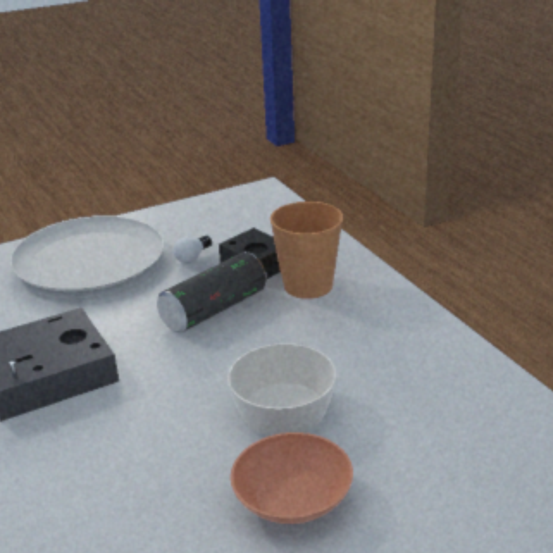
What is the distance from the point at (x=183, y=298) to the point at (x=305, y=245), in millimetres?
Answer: About 157 mm.
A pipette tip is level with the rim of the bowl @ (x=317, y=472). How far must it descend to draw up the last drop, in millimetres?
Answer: About 27 mm.
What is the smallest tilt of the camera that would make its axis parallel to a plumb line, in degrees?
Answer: About 59 deg.
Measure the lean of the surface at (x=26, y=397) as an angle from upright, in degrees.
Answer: About 0 deg.
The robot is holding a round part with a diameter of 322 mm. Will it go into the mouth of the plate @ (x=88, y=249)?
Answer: Nope.
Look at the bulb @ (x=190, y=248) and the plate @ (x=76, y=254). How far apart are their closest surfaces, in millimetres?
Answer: About 14 mm.
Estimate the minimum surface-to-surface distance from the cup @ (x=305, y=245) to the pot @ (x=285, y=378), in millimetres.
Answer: About 155 mm.
